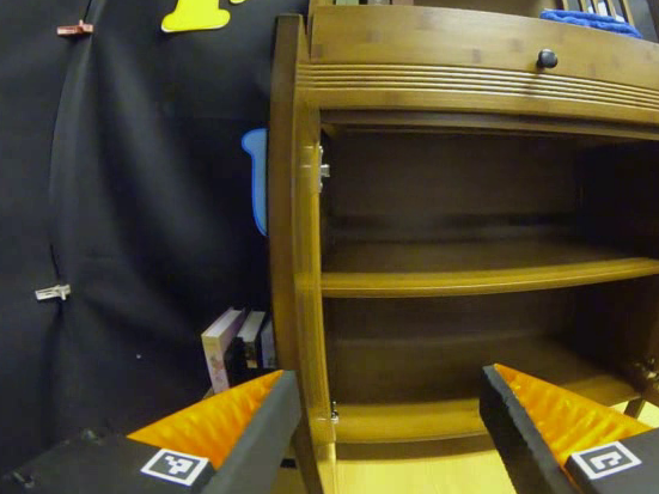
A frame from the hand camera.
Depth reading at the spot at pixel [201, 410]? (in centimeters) 11.7
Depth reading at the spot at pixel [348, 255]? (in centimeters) 64.6
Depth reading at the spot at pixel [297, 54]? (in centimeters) 13.8
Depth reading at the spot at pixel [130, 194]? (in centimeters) 83.2
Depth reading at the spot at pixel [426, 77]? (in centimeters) 37.9
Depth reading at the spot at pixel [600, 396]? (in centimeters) 50.3
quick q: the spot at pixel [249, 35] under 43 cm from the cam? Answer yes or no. no
